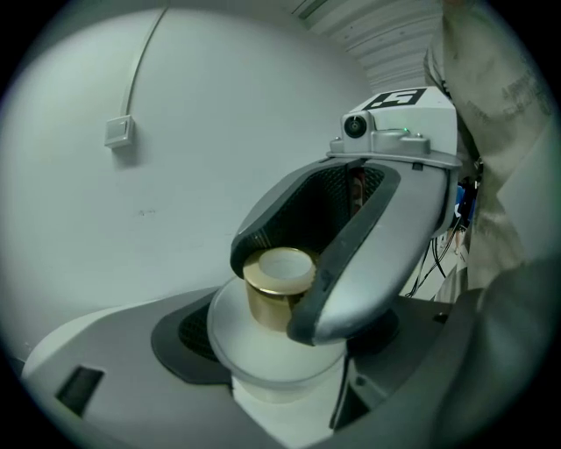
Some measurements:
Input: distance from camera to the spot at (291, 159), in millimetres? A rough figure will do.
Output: 573 mm
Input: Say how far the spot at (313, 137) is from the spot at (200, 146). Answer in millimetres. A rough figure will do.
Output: 549 mm
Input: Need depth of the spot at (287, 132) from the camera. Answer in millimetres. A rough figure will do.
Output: 534 mm
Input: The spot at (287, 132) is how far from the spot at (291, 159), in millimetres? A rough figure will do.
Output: 125 mm
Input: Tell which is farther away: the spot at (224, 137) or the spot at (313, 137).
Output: the spot at (313, 137)
